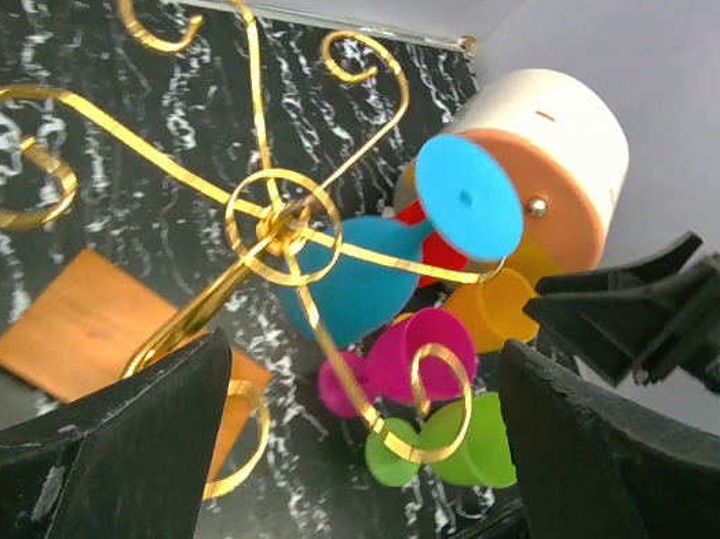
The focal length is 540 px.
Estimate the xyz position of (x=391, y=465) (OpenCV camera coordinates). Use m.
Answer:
(0.035, 0.217, 0.591)

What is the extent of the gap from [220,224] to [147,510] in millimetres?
510

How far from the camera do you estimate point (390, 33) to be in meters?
0.864

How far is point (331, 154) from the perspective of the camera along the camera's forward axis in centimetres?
70.5

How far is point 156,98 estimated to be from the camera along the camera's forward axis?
23.51 inches

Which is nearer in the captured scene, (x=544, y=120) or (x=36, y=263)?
(x=36, y=263)

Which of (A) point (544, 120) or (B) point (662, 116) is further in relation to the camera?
(B) point (662, 116)

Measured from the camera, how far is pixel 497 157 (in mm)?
545

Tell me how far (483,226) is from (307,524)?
0.383m

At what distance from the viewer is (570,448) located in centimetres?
9.5

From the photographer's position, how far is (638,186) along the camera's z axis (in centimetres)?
77.6

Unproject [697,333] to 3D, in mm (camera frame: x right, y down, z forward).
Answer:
(213, 40, 334)

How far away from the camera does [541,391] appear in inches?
4.35

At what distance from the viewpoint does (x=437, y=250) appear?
1.866 feet

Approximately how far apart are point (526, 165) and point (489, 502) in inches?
16.04

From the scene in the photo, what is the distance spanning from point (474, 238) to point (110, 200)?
0.400m

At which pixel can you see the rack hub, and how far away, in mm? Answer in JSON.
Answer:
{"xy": [281, 216], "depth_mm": 243}
